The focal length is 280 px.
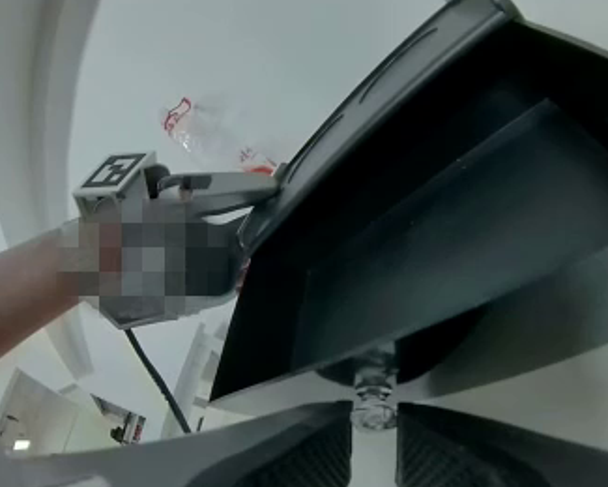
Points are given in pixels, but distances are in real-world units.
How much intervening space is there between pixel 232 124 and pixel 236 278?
14.94 inches

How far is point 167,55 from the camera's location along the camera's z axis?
1.517ft

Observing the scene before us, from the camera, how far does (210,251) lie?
0.27 meters

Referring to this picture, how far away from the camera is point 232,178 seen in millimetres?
256

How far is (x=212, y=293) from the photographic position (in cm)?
25.6

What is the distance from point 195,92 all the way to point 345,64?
277mm

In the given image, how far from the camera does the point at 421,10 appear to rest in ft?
1.09

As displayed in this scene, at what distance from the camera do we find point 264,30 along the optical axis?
0.41 m

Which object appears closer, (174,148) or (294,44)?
(294,44)

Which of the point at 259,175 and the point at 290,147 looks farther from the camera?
the point at 290,147

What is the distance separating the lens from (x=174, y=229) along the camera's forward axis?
248 mm

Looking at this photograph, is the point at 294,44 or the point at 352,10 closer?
the point at 352,10

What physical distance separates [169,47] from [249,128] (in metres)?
0.21

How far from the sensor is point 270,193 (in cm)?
26.1

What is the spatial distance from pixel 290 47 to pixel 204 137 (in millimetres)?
226

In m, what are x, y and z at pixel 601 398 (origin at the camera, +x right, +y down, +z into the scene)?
(0.180, 0.096, 0.098)

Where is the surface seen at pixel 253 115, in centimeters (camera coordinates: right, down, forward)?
(-9.9, -23.6, 51.6)
